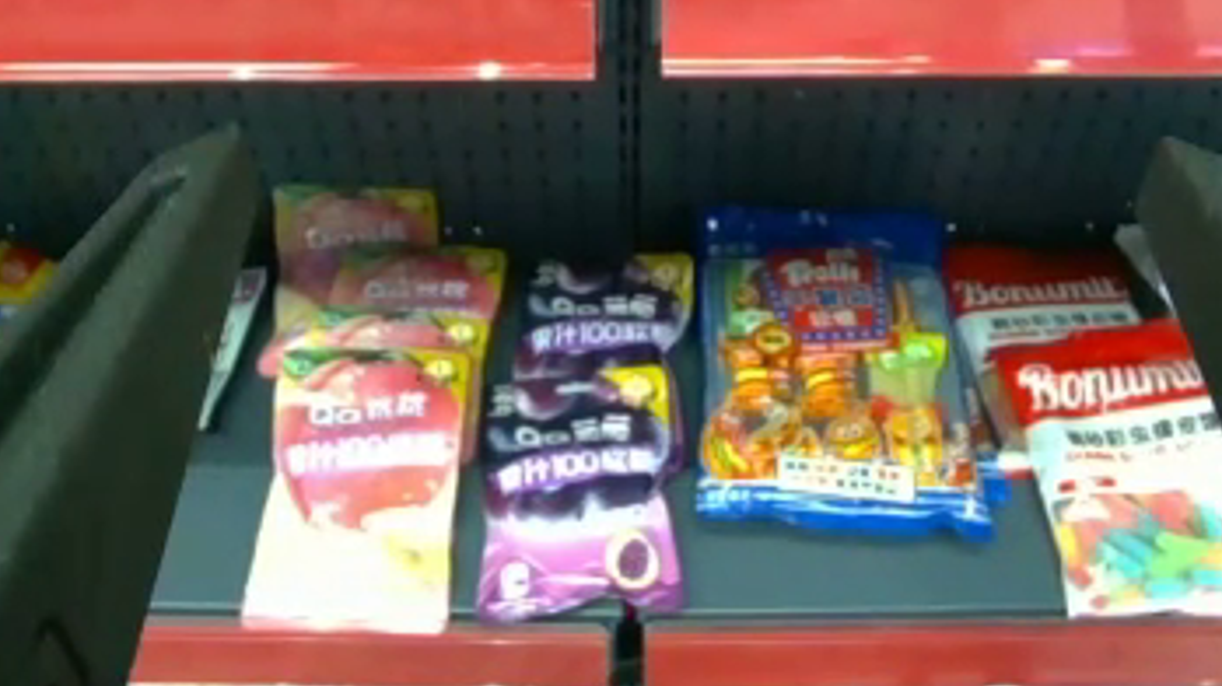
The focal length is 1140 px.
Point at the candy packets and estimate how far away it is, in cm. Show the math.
Location: (831, 365)
Endpoints: (709, 368), (964, 375)
Apparent span = √((964 - 709)² + (375 - 368)²) = 255 px
True span ≈ 15.4 cm
Depth = focal length · true span / apparent span = 1140 · 15.4 / 255 = 68.8 cm
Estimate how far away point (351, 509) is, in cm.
62.9
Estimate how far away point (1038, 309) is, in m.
0.731
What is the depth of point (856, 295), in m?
0.722
